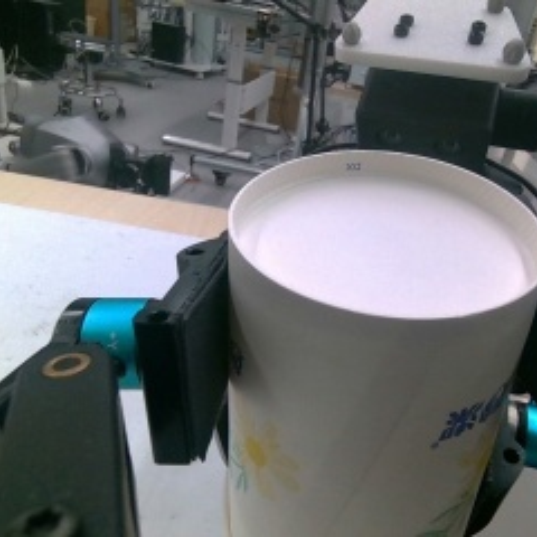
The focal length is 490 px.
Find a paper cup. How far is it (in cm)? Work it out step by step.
Position in the image: (390, 253)
Edge pixels: (238, 344), (522, 344)
Size in pixels = 522 - 238 = 284 px
Real size: about 4.8 cm
Depth = focal length * real size / size in pixels = 490 * 4.8 / 284 = 8.3 cm
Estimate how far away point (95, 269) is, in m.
0.378
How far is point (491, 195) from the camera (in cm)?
9.8
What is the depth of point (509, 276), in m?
0.082
